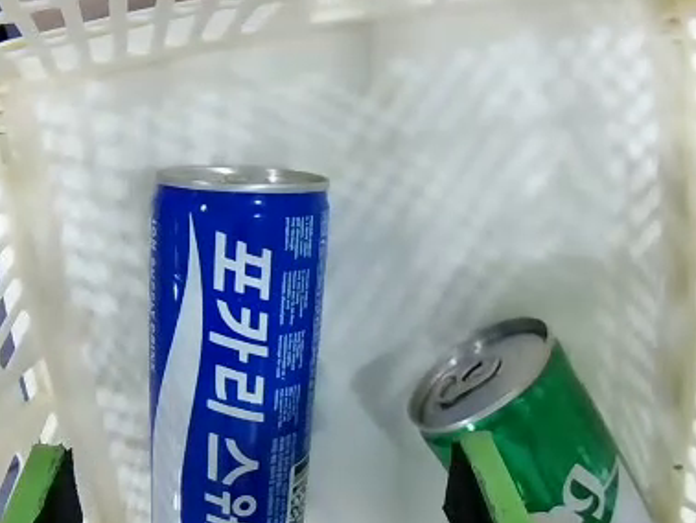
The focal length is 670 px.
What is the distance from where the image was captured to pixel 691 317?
225 millimetres

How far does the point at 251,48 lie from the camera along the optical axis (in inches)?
8.07

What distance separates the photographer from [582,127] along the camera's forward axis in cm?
21.4

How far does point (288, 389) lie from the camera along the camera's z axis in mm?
185

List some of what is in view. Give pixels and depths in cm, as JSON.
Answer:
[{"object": "blue can", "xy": [238, 372], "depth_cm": 17.8}]

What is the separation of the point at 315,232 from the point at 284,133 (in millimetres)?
48

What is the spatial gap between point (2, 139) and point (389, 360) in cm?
15.4

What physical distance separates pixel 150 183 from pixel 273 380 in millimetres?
81

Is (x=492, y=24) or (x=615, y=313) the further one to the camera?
(x=615, y=313)

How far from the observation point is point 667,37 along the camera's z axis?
206 millimetres

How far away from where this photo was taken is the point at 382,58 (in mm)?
207

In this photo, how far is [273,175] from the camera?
0.186 m

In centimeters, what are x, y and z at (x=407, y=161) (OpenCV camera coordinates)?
(2.0, -3.2, 21.5)

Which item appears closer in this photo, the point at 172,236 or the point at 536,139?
the point at 172,236

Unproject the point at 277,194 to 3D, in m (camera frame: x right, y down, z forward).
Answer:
(-0.018, -0.017, 0.169)

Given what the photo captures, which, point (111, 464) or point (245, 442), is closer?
point (245, 442)

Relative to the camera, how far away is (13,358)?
0.640 ft

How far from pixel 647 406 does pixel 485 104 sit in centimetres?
13.1
